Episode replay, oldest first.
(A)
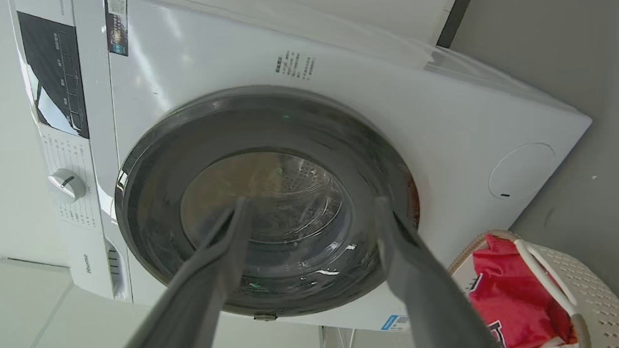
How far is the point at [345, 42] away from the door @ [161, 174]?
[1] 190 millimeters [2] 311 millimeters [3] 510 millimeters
[2]
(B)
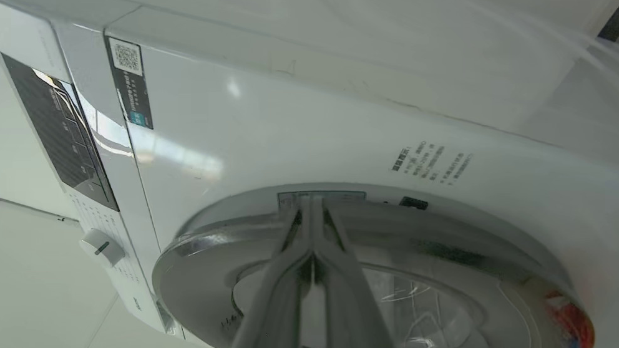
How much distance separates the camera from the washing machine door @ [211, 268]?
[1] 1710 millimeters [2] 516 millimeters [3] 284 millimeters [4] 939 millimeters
[3]
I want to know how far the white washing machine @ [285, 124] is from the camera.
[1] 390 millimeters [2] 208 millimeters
[2]
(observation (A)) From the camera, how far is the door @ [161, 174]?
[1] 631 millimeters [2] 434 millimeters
[2]
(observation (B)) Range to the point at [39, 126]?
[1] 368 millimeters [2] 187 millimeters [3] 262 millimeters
[3]
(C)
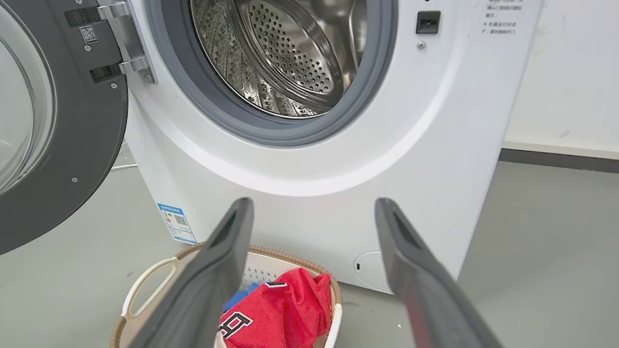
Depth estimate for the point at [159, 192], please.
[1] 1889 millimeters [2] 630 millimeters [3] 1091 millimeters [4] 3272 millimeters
[2]
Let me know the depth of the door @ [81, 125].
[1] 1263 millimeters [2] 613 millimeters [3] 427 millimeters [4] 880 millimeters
[3]
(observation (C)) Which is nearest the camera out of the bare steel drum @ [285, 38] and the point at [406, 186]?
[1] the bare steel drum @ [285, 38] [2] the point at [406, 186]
[2]
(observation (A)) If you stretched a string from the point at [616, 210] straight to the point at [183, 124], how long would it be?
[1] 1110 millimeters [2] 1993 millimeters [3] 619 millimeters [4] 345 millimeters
[3]
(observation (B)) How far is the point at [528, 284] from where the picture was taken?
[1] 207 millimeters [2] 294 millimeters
[1]
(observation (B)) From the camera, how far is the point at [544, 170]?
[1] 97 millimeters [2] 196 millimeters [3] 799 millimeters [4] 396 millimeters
[2]
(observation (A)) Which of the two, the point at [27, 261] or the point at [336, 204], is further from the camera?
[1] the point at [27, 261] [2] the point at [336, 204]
[1]
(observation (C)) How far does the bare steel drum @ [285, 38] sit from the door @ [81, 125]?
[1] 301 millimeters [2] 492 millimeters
[2]
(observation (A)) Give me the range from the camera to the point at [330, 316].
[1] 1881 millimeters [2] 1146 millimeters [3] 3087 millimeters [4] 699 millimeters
[4]
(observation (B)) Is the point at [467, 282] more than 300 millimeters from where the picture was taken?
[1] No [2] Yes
[1]
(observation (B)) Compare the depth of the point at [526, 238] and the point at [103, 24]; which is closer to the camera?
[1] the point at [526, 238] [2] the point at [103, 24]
[2]
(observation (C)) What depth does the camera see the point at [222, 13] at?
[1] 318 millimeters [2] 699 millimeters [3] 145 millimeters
[2]
